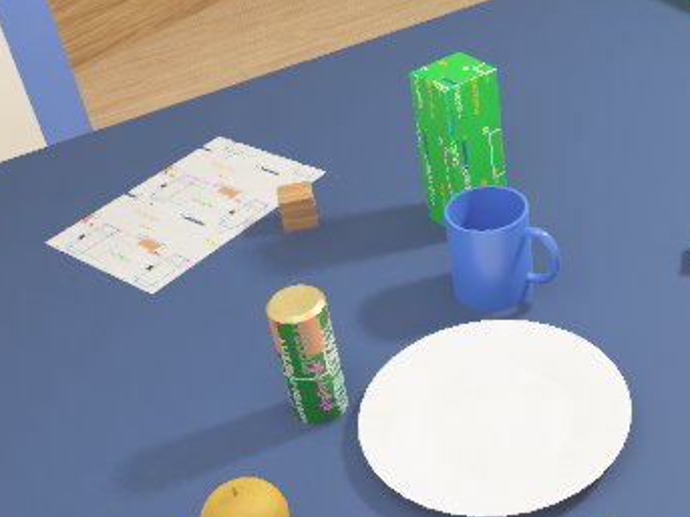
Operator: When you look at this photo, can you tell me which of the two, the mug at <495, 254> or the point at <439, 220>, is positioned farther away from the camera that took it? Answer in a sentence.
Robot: The point at <439, 220> is the farther one.
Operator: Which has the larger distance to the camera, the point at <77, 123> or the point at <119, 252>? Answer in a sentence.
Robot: The point at <77, 123>, it's more distant.
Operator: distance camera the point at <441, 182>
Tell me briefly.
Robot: Maybe 116.0 centimetres.
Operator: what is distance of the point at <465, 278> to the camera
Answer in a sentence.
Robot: It's about 105.0 centimetres away.
